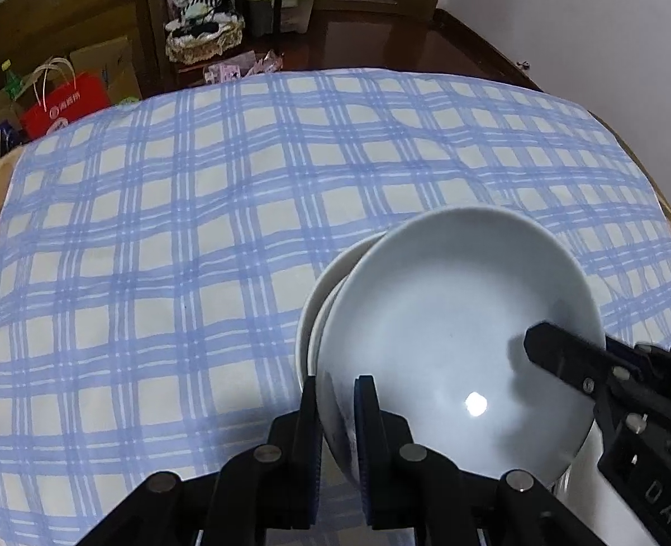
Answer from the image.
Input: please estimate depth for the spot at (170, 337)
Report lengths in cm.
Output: 20.2
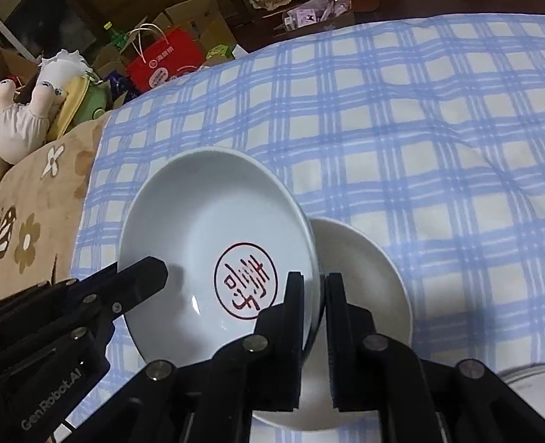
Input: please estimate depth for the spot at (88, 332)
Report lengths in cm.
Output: 9.5
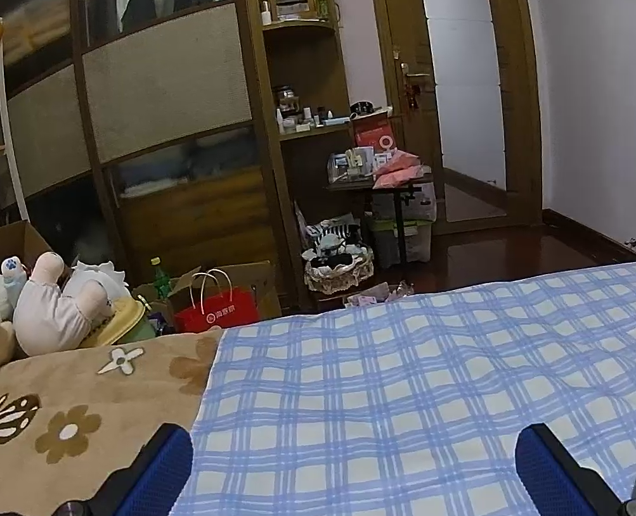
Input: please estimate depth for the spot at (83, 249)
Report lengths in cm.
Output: 159.2
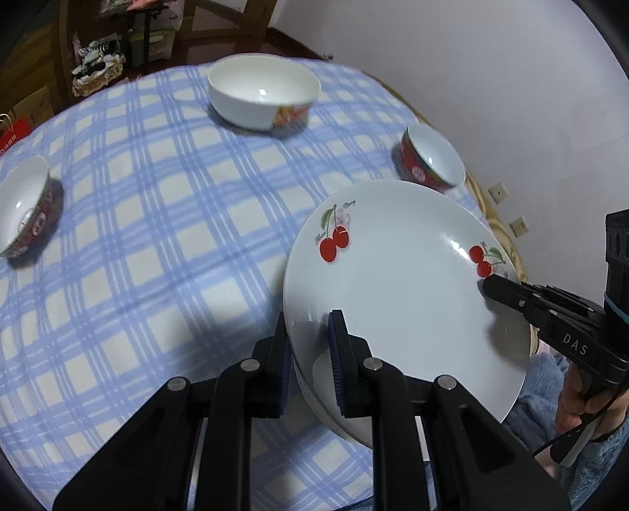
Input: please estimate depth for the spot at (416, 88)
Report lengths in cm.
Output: 96.3
